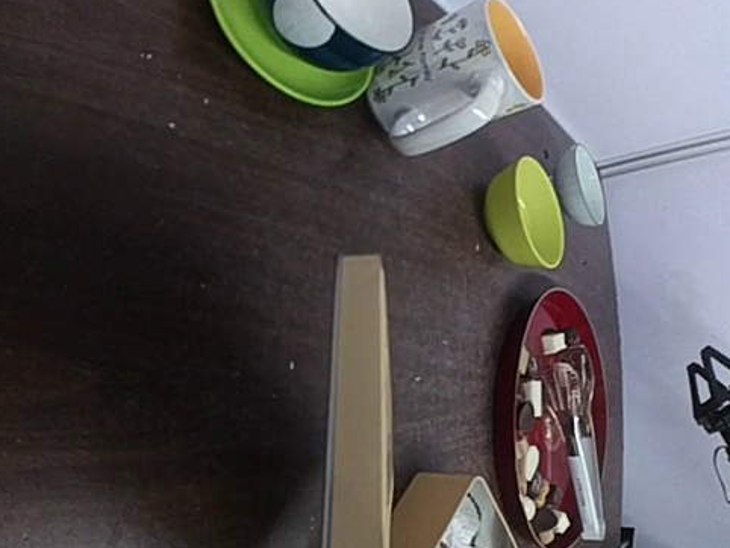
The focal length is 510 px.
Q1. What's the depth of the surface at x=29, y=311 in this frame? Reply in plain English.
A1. 18.7 centimetres, roughly.

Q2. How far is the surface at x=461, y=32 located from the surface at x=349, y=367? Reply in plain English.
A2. Estimated: 28.6 centimetres.

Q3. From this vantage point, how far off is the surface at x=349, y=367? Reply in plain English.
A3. That's 12.1 centimetres.

